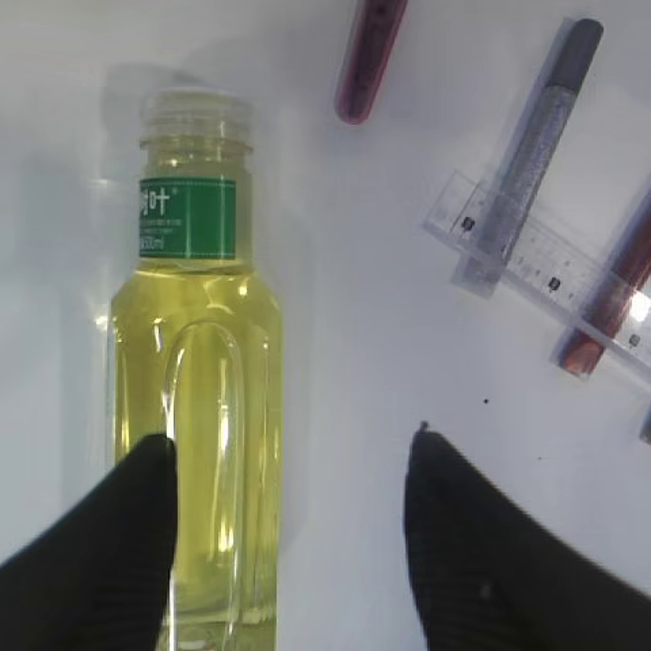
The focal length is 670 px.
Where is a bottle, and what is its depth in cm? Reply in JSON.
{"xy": [197, 408], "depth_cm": 24.3}
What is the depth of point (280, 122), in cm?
27.7
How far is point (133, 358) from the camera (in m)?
0.231
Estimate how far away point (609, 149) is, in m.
0.314
